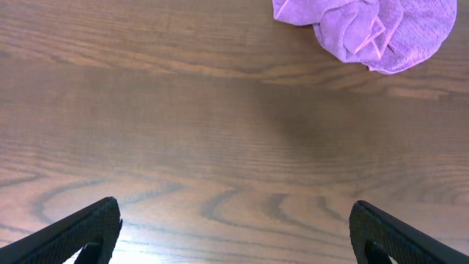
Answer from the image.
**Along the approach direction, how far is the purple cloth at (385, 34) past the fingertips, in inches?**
14.3 inches.

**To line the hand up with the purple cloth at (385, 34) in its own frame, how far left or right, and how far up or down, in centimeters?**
Right by 25.6 centimeters and up by 5.5 centimeters.

